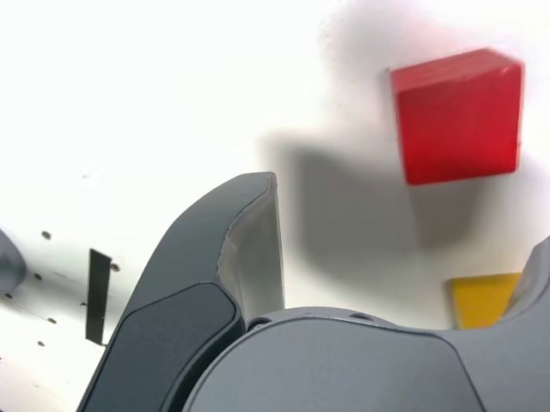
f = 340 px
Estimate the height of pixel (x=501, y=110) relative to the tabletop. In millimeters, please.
42 millimeters
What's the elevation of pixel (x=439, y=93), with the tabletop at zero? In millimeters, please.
41 millimeters
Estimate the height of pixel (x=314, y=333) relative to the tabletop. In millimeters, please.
133 millimeters
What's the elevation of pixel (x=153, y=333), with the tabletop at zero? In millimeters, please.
136 millimeters
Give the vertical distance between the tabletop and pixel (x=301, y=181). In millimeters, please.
0 millimeters
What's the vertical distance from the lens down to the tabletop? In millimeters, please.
171 millimeters
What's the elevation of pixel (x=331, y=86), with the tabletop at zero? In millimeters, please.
0 millimeters
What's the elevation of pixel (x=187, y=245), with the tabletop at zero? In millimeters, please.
111 millimeters
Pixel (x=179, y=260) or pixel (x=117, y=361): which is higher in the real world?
pixel (x=117, y=361)
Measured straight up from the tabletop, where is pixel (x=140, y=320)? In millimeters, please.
134 millimeters
